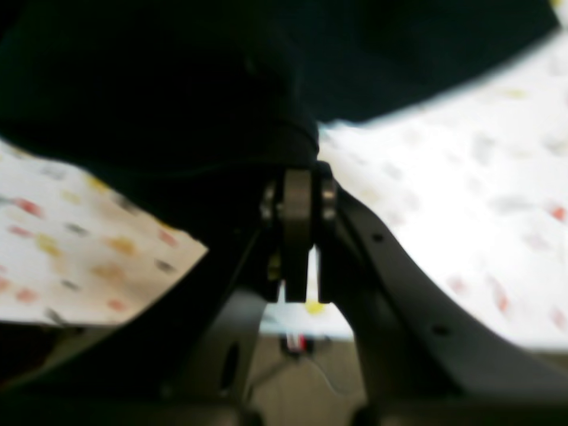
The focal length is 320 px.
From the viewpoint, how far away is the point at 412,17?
0.15 m

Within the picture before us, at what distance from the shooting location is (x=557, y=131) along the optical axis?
0.15 meters

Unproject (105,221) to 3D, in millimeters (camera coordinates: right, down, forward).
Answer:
(-108, 5, 206)

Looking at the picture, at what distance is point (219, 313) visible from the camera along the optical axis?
0.06 metres

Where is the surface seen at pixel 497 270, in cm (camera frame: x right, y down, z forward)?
(11.6, 3.1, 16.7)

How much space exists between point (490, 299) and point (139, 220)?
0.21 metres

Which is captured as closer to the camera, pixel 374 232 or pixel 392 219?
pixel 374 232

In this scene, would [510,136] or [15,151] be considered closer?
[510,136]

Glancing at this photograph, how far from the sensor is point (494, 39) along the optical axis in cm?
15.0

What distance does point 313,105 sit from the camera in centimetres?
15.8

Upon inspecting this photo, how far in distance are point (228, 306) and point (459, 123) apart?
0.15 m

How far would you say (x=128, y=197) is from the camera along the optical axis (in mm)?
196

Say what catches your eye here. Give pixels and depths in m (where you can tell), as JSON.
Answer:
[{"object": "table", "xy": [489, 207], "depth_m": 0.163}, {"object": "t-shirt", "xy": [152, 107]}]

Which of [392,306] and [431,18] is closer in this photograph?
[392,306]

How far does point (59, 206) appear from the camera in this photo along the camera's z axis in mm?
211

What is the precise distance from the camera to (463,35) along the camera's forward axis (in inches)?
5.94

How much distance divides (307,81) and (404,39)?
0.161 feet

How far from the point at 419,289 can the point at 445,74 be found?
0.13 meters
